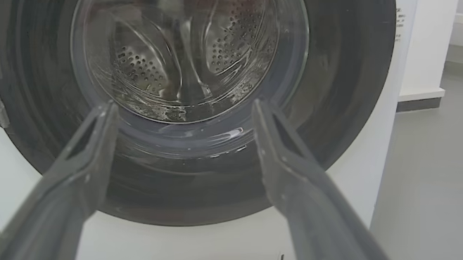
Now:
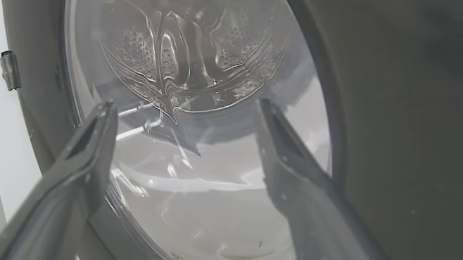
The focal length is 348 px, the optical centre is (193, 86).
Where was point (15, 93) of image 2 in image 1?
[5, 130]
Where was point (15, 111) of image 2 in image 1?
[10, 148]
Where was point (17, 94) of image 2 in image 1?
[7, 132]
